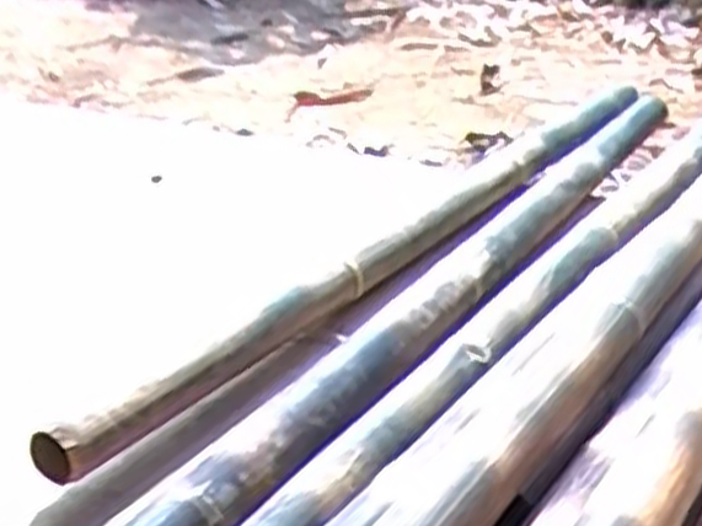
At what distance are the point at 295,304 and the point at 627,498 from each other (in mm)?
483

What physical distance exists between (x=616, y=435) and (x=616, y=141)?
3.119 ft

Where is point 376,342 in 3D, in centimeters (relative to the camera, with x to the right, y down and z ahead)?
(2.7, 8.2, 101.3)

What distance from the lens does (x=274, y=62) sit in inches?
113.18

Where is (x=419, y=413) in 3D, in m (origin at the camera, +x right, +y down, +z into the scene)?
(0.065, 0.141, 0.919)

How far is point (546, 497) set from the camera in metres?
0.791

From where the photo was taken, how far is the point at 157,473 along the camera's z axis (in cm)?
92.0

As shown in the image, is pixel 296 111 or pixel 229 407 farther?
pixel 296 111

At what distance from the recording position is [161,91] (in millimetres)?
2598

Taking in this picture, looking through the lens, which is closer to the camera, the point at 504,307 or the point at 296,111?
the point at 504,307

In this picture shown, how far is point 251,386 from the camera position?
1.049 metres

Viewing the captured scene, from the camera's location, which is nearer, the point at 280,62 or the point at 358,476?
the point at 358,476

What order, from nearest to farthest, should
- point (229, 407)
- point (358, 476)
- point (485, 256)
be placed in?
point (358, 476), point (229, 407), point (485, 256)

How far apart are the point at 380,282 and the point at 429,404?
1.067 feet

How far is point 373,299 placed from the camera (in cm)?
123.9

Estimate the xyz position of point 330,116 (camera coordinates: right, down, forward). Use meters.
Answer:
(-0.053, -0.375, 2.495)

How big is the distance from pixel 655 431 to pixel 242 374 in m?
0.440

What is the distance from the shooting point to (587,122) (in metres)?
1.834

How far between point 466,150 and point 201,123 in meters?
0.654

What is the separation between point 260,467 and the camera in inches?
32.42

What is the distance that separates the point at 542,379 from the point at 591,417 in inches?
3.92

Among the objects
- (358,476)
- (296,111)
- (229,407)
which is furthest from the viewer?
(296,111)

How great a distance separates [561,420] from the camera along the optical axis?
0.840 metres
